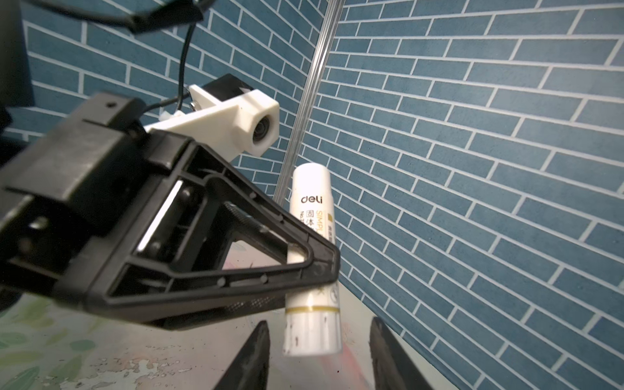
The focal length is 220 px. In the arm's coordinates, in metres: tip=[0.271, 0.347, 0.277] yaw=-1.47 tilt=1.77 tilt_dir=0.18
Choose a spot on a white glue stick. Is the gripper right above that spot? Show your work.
White glue stick: pixel (313, 335)
Spot straight below the gripper: (315, 330)
Offset right in the image ≈ -0.002 m
Offset up in the image ≈ -0.006 m
Image right, in the arm's axes = (cos(yaw), sin(yaw)) = (cos(-1.47), sin(-1.47)) = (0.101, -0.995)
Image up, in the arm's axes = (-sin(yaw), cos(yaw)) = (0.995, 0.101)
Move = offset right · image right + offset up · image up = -0.002 · (0.101, -0.995) + (-0.006) · (0.995, 0.101) = (-0.006, 0.001) m
New position = tip + move = (0.271, 0.347) + (-0.006, 0.001) = (0.265, 0.348) m
Length of the move = √((-0.006)² + 0.001²) = 0.006 m
Lined up (within 0.02 m)? 0.006 < 0.02, so yes
